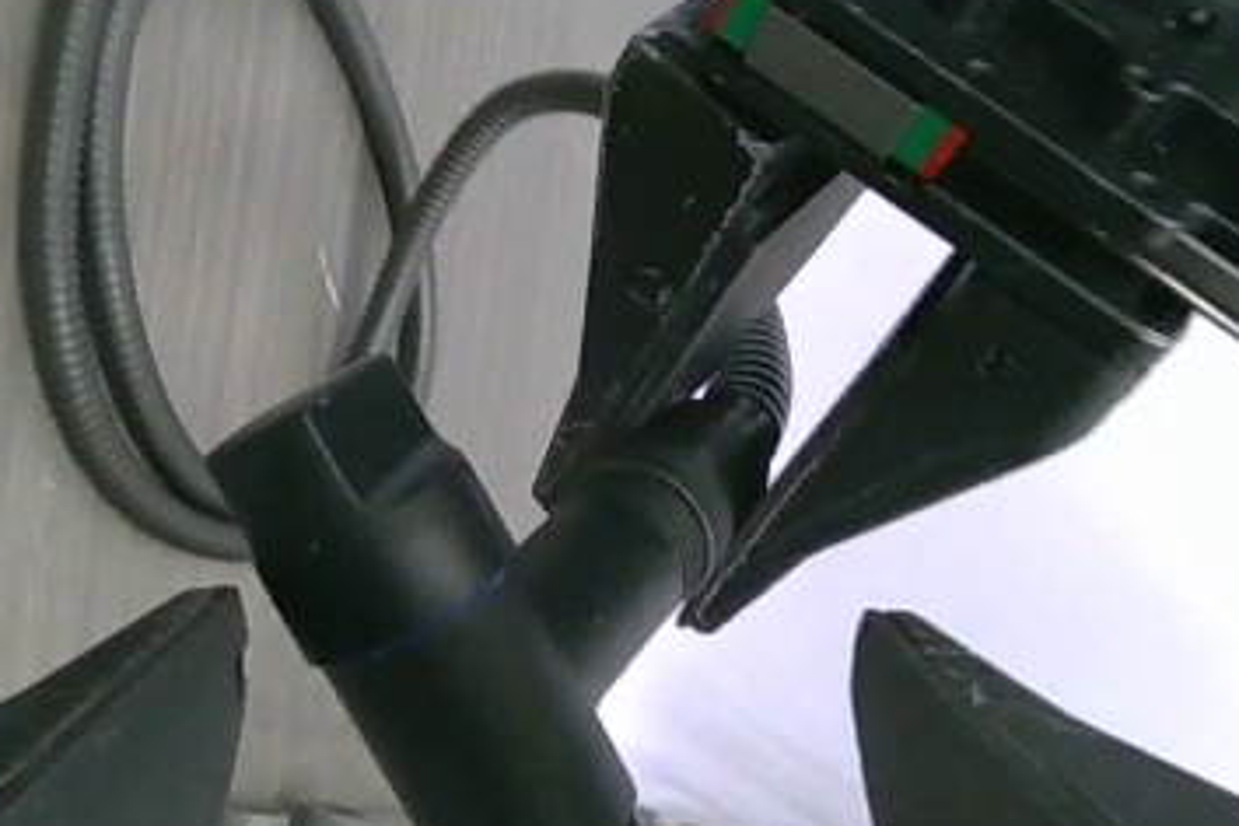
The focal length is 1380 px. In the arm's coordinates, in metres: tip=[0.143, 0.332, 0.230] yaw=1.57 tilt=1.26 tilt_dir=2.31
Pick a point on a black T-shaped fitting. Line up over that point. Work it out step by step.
Black T-shaped fitting: at (460, 670)
Going straight down, the gripper lands at: (539, 618)
Offset right in the picture ~ -0.016 m
Offset up in the picture ~ -0.001 m
Picture right, in the arm's axes = (cos(yaw), sin(yaw)) = (cos(1.57), sin(1.57)) = (0.001, 1.000)
Picture up, in the arm's axes = (-sin(yaw), cos(yaw)) = (-1.000, 0.001)
Move = offset right * picture right + offset up * picture up = -0.016 * (0.001, 1.000) + (-0.001) * (-1.000, 0.001) = (0.001, -0.016) m
Goal = tip + move = (0.143, 0.332) + (0.001, -0.016) = (0.144, 0.316) m
Length of the move = sqrt(0.001**2 + (-0.016)**2) = 0.016 m
Lined up before moving (within 0.02 m)? 0.016 < 0.02, so yes
